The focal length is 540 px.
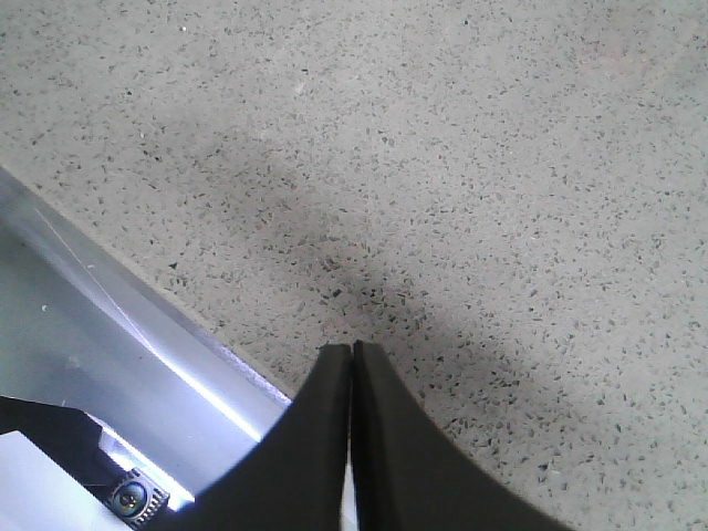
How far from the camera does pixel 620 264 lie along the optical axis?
0.796 ft

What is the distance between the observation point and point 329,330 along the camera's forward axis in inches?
8.62

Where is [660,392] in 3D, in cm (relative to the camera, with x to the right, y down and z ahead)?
(12.4, 5.6, 22.0)

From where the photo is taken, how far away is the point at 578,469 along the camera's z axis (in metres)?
0.205

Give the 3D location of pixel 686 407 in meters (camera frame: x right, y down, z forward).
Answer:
(0.133, 0.061, 0.218)

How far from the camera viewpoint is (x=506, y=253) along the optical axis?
24.0 centimetres

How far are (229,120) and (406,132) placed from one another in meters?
0.084

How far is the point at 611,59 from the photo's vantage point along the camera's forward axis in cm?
29.5

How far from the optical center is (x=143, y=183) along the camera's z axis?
0.785ft

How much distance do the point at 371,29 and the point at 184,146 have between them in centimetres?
11.8

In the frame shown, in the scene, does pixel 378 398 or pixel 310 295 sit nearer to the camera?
pixel 378 398

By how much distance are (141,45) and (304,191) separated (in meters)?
0.113

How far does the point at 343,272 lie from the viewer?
9.08 inches

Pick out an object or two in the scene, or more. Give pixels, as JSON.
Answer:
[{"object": "metal rail", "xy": [121, 342]}]

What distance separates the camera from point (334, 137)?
0.847 feet

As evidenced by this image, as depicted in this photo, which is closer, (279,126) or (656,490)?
(656,490)

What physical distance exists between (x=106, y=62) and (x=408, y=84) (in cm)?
14.7

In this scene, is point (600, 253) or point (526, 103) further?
point (526, 103)
